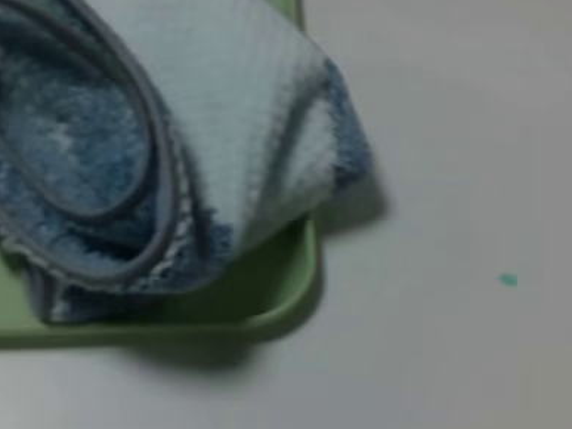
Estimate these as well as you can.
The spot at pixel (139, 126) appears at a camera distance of 34 cm.
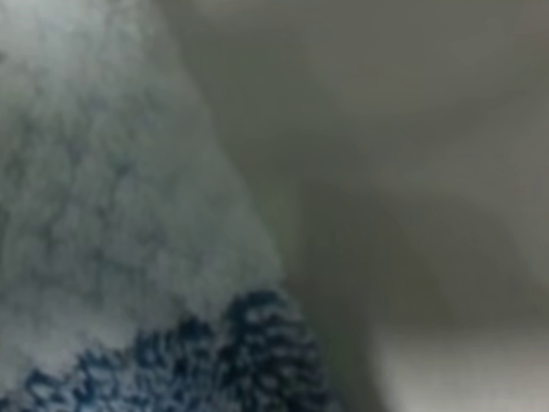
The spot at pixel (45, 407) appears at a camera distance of 12 cm.
